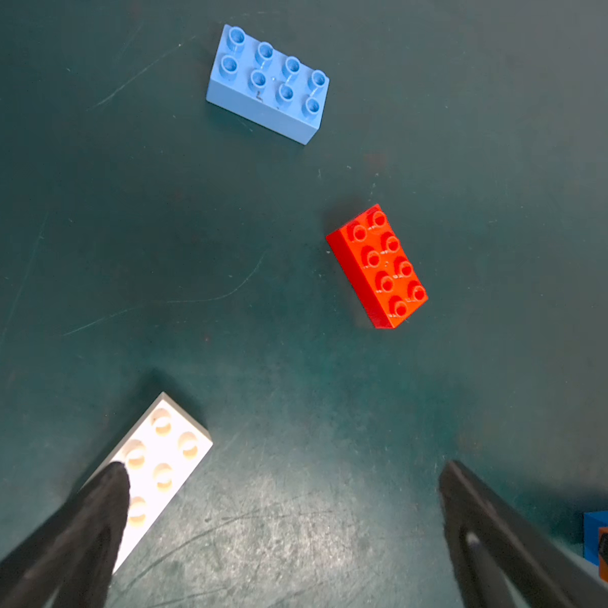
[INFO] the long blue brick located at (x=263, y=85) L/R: left
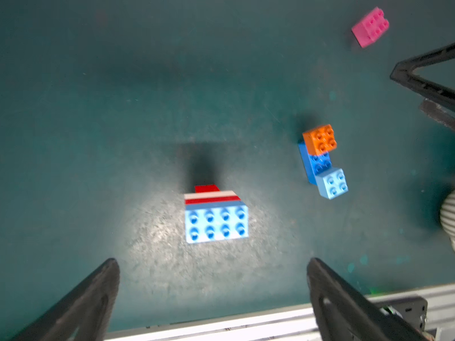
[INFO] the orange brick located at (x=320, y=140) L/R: right
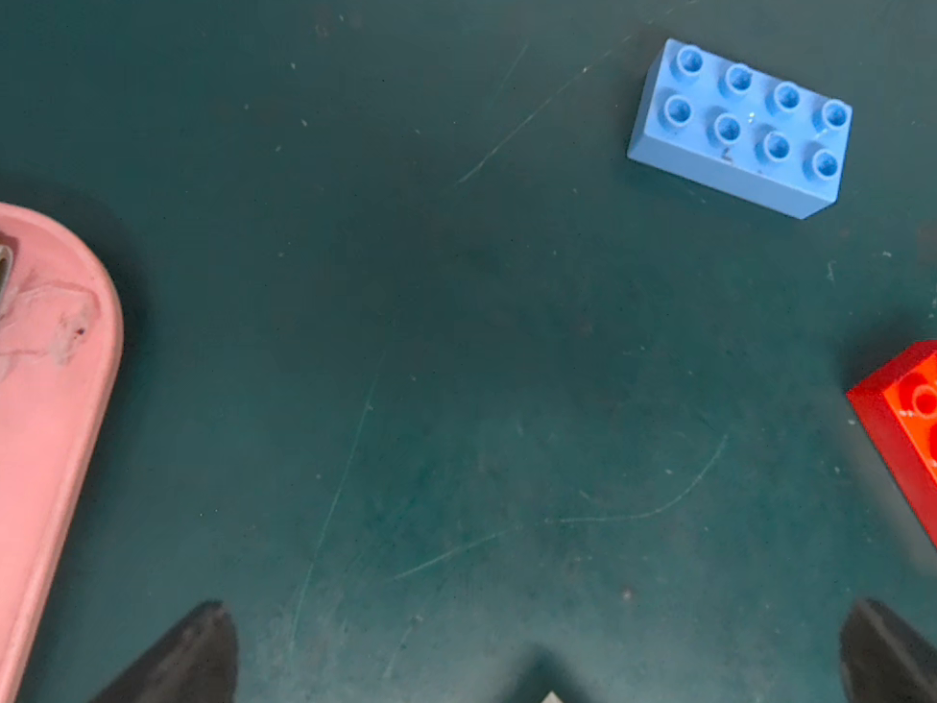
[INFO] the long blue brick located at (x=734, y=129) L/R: right
